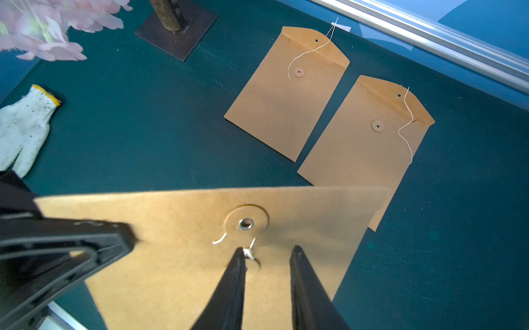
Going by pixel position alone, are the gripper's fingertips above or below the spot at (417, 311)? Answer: The gripper's fingertips appear above the spot at (417, 311) in the 2D image.
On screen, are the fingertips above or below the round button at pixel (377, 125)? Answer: The fingertips appear below the round button at pixel (377, 125) in the picture.
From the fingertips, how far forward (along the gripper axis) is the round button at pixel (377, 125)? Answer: Estimated 31.1 centimetres.
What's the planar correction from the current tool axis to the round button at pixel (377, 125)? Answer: It's 23.1 centimetres right and 3.5 centimetres down in the gripper's frame.
